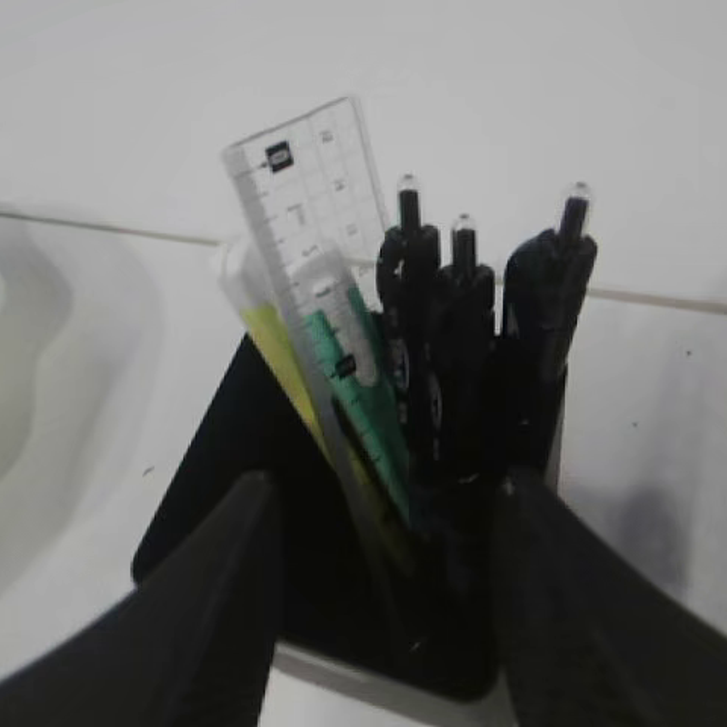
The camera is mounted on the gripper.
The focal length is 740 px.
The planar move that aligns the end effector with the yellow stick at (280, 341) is 2.1 cm left and 0.4 cm up.
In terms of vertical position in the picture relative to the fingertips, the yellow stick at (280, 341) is further up.
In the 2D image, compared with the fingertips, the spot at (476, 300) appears higher.
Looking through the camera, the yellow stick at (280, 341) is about 16.4 cm away.
